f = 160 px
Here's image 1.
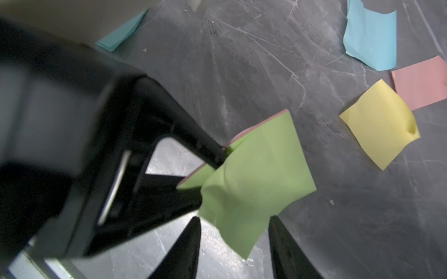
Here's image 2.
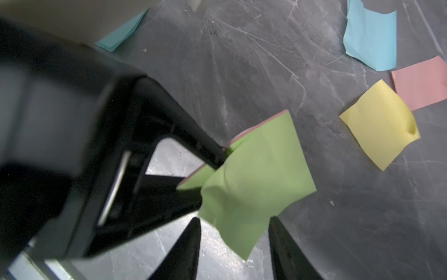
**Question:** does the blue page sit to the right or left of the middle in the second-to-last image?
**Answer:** right

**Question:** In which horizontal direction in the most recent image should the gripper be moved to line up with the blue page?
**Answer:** right

